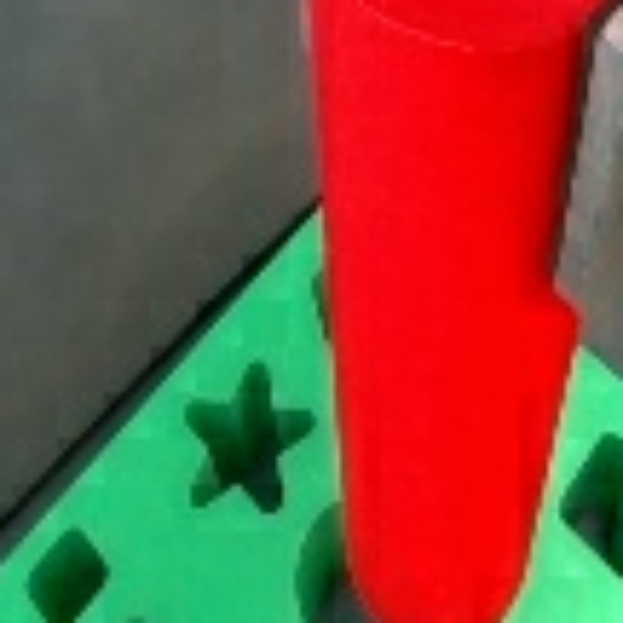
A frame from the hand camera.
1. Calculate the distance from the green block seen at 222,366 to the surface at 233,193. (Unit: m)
I get 0.092 m.
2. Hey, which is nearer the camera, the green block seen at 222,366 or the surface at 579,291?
The surface at 579,291 is nearer.
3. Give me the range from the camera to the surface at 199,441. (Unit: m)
Depth: 0.386 m.
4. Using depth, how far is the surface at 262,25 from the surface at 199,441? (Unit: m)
That's roughly 0.172 m.
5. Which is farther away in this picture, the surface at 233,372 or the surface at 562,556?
Probably the surface at 233,372.
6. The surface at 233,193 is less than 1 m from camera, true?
Yes
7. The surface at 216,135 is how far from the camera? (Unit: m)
The surface at 216,135 sits about 0.460 m away.
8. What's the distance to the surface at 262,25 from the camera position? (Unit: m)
0.467 m from the camera.
